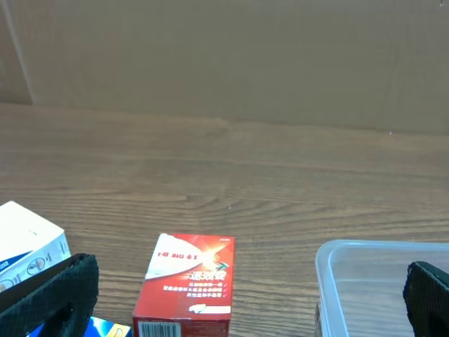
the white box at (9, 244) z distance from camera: 0.27 meters
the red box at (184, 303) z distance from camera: 0.24 meters
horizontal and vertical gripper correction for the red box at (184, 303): 0.05 meters left, 0.13 meters down
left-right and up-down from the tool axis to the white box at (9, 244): 0.20 meters left, 0.11 meters down
